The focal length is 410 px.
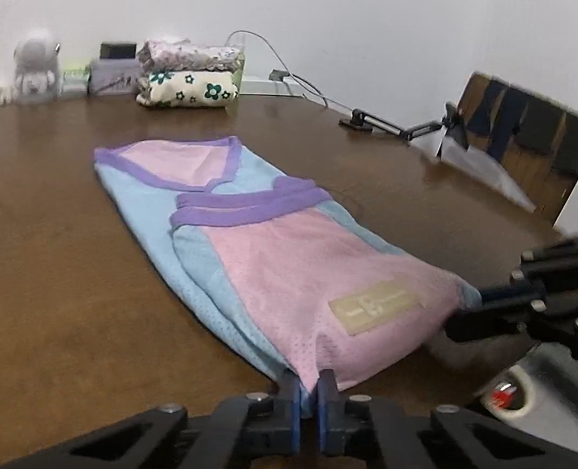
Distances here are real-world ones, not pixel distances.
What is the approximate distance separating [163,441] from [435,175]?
20.61 inches

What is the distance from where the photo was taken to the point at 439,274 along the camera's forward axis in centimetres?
20.0

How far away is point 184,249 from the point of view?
0.23m

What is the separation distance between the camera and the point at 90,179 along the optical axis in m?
0.33

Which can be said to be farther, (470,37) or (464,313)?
(470,37)

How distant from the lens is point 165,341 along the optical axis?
18.3cm

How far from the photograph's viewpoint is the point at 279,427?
0.10 meters

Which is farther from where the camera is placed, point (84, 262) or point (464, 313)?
point (84, 262)

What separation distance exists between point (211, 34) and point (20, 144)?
0.52m

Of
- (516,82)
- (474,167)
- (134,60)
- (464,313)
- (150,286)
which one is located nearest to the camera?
(464,313)

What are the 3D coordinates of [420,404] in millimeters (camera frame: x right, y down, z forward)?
(63, 81, 175)

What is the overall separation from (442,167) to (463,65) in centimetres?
87.8

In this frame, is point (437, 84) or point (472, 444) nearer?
point (472, 444)

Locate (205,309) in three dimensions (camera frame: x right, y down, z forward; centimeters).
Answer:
(-4.1, 3.6, 19.6)

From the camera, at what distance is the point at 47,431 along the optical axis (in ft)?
0.41

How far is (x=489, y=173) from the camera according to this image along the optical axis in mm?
807

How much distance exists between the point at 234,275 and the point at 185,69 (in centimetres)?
47.3

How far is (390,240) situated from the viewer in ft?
1.05

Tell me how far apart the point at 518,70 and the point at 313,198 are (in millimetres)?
1198

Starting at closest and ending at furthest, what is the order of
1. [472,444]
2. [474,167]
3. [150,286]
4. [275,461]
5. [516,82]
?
[472,444] → [275,461] → [150,286] → [474,167] → [516,82]

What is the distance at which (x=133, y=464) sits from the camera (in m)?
0.06

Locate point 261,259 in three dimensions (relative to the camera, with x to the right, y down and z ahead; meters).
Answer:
(-0.015, 0.014, 0.223)

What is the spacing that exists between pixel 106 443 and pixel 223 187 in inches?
10.09
